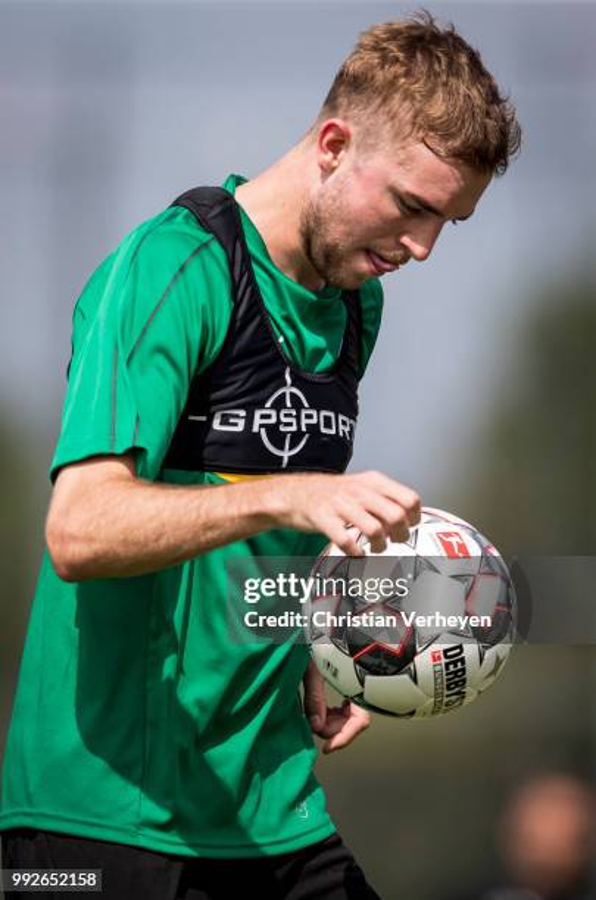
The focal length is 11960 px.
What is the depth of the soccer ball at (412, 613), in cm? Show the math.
Opposite edges: (305, 609), (517, 609)
True size ≈ 16.2 cm
Size in the image = 517 − 305 = 212 px
Distance from the camera = focal length × true size ÷ size in the image = 11960 × 16.2 ÷ 212 = 913.9 cm
